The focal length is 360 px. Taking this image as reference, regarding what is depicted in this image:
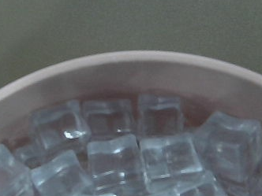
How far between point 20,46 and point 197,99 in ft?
0.39

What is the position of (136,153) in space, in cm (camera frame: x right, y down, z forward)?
(0.3, 2.5, 16.4)

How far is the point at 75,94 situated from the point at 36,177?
4.1 centimetres

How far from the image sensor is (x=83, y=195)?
15.7cm

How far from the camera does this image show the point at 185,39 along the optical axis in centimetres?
22.7

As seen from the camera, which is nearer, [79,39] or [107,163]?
[107,163]

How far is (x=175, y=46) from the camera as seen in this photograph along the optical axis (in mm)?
226

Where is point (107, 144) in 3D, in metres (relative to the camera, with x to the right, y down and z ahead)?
(-0.011, 0.021, 0.166)

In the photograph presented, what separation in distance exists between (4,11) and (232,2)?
5.50 inches

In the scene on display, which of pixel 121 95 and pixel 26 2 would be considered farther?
pixel 26 2

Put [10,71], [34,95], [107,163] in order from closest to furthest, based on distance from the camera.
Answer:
[34,95]
[107,163]
[10,71]

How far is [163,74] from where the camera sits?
0.14m

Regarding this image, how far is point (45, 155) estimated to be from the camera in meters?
0.16

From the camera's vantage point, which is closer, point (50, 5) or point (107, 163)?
point (107, 163)

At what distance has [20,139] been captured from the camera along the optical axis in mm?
164

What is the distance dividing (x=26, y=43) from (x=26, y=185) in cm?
10.0

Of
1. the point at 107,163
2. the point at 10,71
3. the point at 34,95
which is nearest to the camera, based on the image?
the point at 34,95

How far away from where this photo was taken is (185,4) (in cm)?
22.7

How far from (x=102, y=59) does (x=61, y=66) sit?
0.048 ft

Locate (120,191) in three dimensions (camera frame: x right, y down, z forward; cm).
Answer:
(-0.5, 4.1, 16.0)

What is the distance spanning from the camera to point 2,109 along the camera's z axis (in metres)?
0.14

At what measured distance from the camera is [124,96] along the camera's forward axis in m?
0.17

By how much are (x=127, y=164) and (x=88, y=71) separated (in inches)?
2.01
